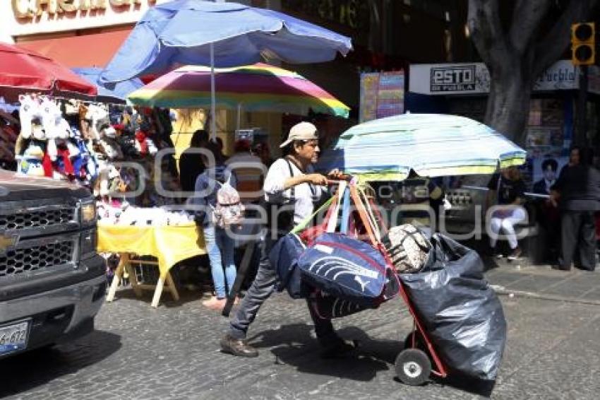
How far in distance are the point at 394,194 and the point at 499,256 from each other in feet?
5.76

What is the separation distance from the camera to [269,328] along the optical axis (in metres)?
6.41

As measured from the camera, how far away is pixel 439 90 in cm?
1405

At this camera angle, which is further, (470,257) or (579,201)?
(579,201)

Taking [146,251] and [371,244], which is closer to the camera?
[371,244]

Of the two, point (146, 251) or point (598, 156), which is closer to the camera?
point (146, 251)

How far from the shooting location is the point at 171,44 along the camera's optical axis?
6.61 metres

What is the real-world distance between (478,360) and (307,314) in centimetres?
263

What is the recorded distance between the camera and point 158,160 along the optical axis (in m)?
8.91

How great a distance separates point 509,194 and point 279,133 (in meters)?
5.43

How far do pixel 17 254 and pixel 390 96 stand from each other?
7.87 m

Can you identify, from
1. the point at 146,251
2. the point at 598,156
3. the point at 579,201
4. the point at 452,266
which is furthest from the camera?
the point at 598,156

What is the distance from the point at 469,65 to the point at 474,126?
20.8 feet

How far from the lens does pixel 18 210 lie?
4387 mm

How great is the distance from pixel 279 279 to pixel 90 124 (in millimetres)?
4176

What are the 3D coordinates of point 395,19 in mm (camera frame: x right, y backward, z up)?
(2510, -18469, 4732)

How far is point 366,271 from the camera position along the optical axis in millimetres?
4426

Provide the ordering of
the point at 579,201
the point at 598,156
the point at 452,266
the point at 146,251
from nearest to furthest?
the point at 452,266
the point at 146,251
the point at 579,201
the point at 598,156

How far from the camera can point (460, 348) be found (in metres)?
4.61

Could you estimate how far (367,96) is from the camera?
11.6m

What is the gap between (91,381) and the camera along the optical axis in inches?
195

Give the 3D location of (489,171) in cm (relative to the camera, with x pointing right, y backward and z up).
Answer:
(199, -739, 30)

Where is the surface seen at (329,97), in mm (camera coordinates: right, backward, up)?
(404, -9703, 1406)
